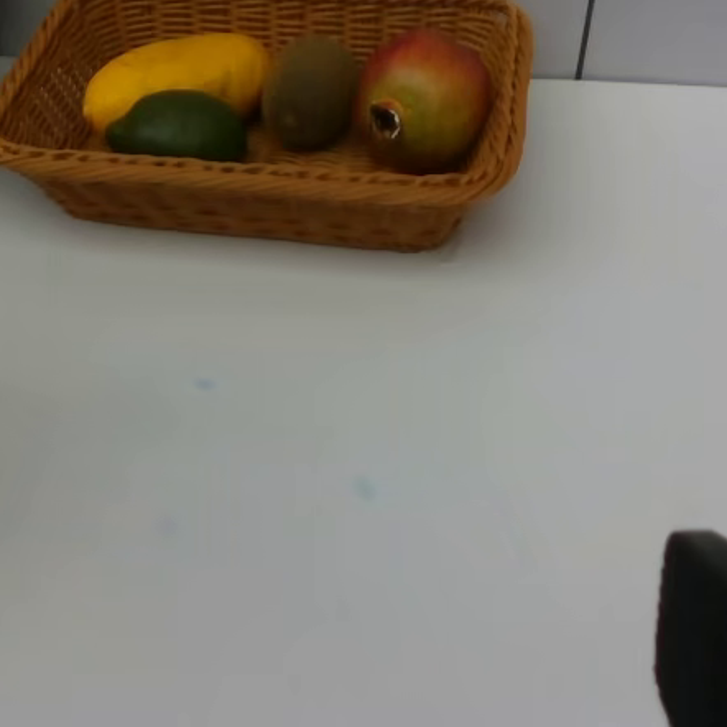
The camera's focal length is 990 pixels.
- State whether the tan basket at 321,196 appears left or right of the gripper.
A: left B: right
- B
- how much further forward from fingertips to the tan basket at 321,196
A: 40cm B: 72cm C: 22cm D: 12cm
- A
